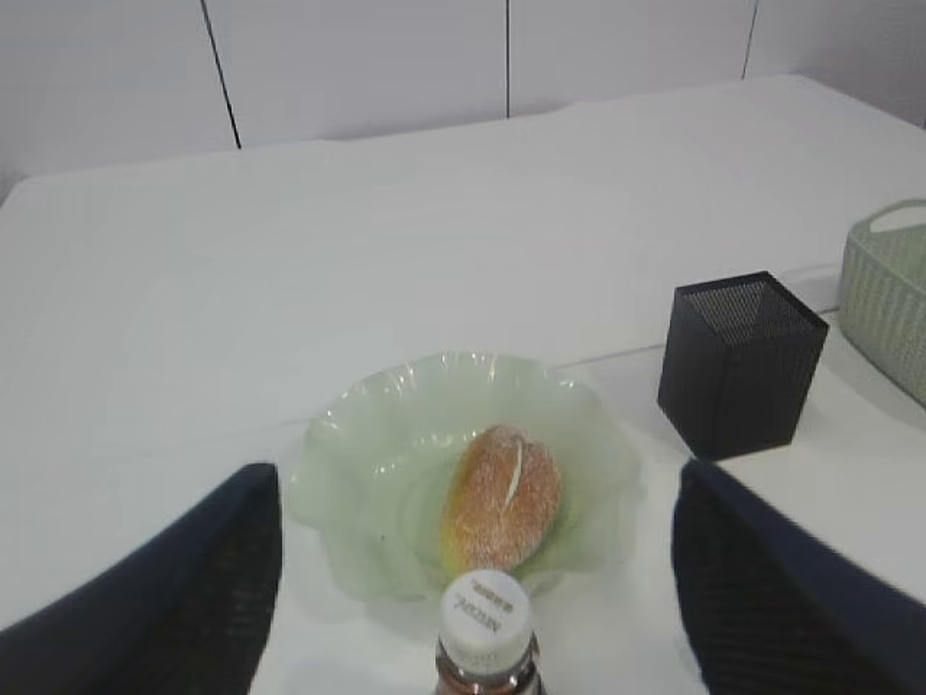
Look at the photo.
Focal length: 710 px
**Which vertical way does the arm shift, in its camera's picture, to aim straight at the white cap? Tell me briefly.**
Move down in the image.

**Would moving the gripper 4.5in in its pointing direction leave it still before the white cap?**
No.

